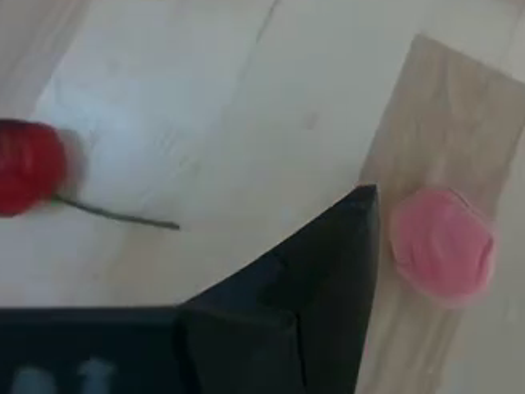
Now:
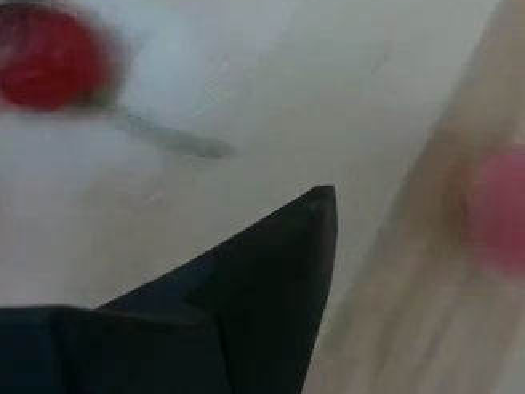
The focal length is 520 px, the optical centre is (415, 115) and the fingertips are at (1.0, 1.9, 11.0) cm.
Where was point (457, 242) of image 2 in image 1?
[390, 272]
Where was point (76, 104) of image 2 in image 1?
[43, 202]
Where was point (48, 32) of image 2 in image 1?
[16, 146]
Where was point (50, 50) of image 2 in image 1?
[19, 161]
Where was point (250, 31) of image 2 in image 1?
[191, 114]
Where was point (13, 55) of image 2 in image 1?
out of view
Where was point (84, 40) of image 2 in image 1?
[47, 147]
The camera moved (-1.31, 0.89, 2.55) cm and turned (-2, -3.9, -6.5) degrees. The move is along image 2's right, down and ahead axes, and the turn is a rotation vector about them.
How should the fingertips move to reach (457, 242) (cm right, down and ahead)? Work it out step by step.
Match in image 1: (390, 272)
Lens distortion: small
Without the rotation = (390, 272) rotated by (2, 3.9, 6.5) degrees = (409, 250)
Shift in x = 409 - 457 = -48 px
Pixels from centre = 409 - 415 = -6 px
Depth = (focal length * move right - pixels from centre * move ahead) / shift = (520 * (-1.31) - (-6) * 2.55) / (-48) = (-681.2 - (-15.3)) / (-48) = -665.9 / (-48) = 13.9 cm
Right of the camera = (x - centre x) * depth / focal length = (457 - 415) * 13.9 / 520 = 1.1 cm
Down from the camera = (y - centre y) * depth / focal length = (242 - 115) * 13.9 / 520 = 3.4 cm
From the fingertips = (right, down, depth) - fingertips = (1.1, 3.4, 13.9) - (1.0, 1.9, 11.0) = (0.1, 1.5, 2.9) cm
Would the fingertips close on that exact spot? no
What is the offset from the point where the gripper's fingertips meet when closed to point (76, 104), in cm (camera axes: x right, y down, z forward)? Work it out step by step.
Match in image 1: (43, 202)
Lens distortion: small
Without the rotation = (43, 202) rotated by (2, 3.9, 6.5) degrees = (89, 141)
Shift in y = 141 - 104 = 37 px
Pixels from centre = 141 - 115 = 26 px
Depth = (focal length * move down - pixels from centre * move ahead) / shift = (520 * 0.89 - 26 * 2.55) / 37 = (462.8 - 66.3) / 37 = 396.5 / 37 = 10.7 cm
Right of the camera = (x - centre x) * depth / focal length = (76 - 415) * 10.7 / 520 = -7.0 cm
Down from the camera = (y - centre y) * depth / focal length = (104 - 115) * 10.7 / 520 = -0.2 cm
From the fingertips = (right, down, depth) - fingertips = (-7.0, -0.2, 10.7) - (1.0, 1.9, 11.0) = (-8.0, -2.1, -0.3) cm
Would the fingertips close on that exact spot? no
